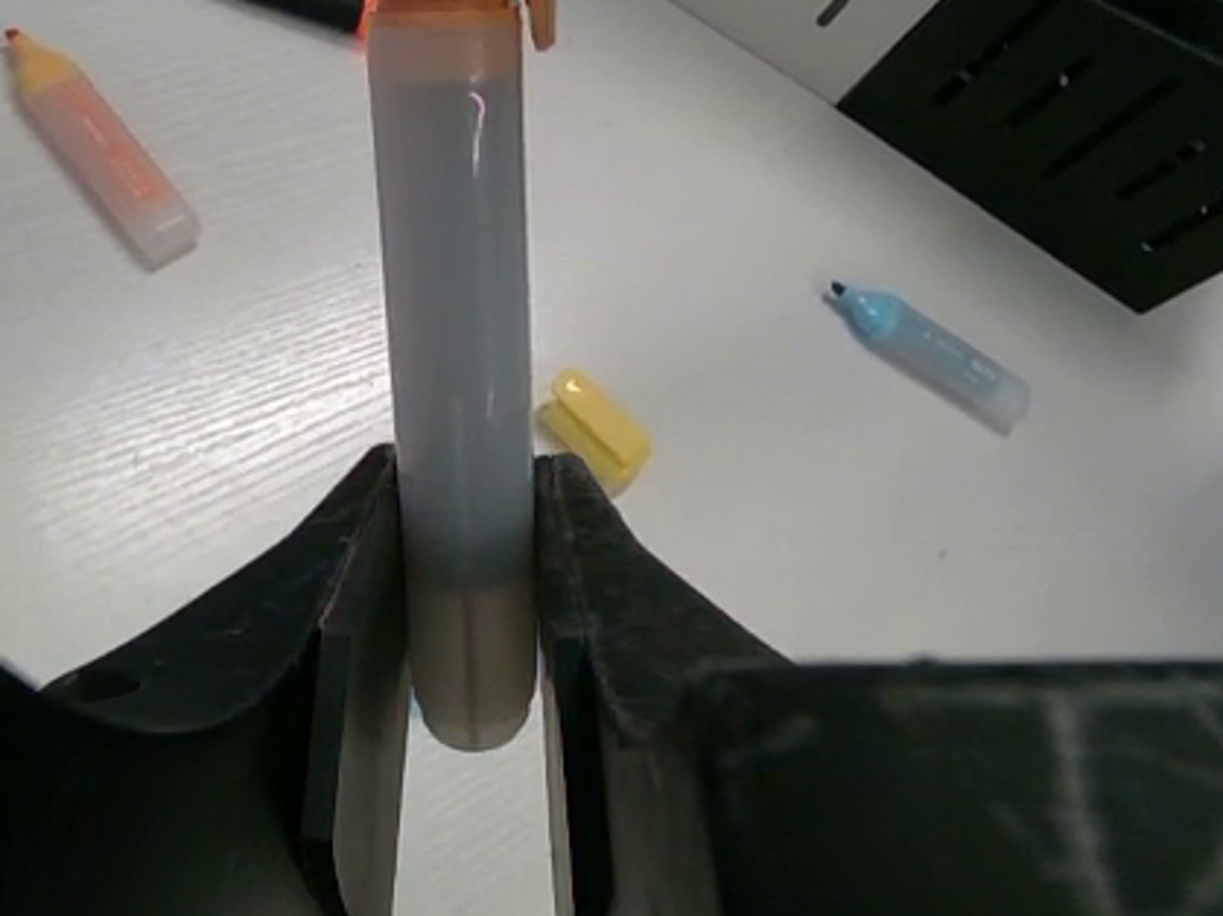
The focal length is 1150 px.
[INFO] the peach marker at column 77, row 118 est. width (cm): 2.4
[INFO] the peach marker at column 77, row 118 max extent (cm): 10.4
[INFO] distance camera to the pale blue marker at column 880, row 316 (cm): 49.2
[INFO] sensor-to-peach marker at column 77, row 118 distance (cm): 39.9
